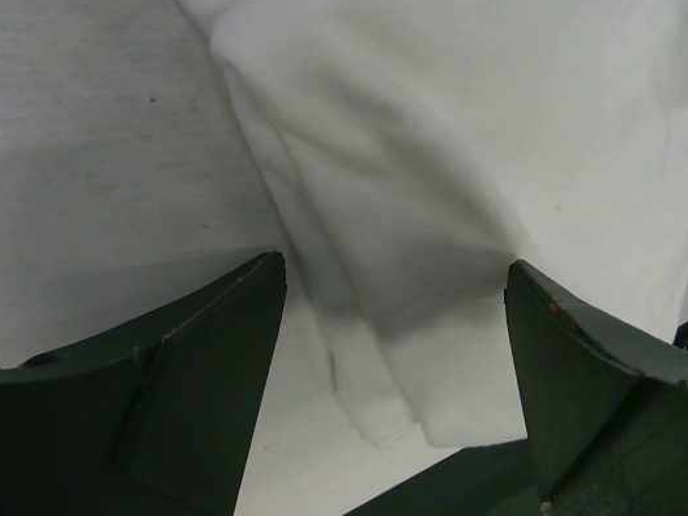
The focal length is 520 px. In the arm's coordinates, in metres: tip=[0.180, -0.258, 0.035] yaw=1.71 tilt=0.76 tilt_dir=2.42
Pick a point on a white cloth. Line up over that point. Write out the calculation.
White cloth: pixel (481, 79)
Where the gripper would land: (392, 267)
Error right in the image ≈ 0.018 m
Error up in the image ≈ 0.054 m
Image right, in the arm's axes = (cos(yaw), sin(yaw)) = (cos(1.71), sin(1.71)) = (-0.139, 0.990)
Image up, in the arm's axes = (-sin(yaw), cos(yaw)) = (-0.990, -0.139)
Move = error right × image right + error up × image up = 0.018 × (-0.139, 0.990) + 0.054 × (-0.990, -0.139) = (-0.056, 0.010) m
New position = tip + move = (0.180, -0.258) + (-0.056, 0.010) = (0.124, -0.248) m
Distance to move = √((-0.056)² + 0.010²) = 0.057 m
Lined up before the move (within 0.02 m)? 0.057 ≥ 0.02, so no
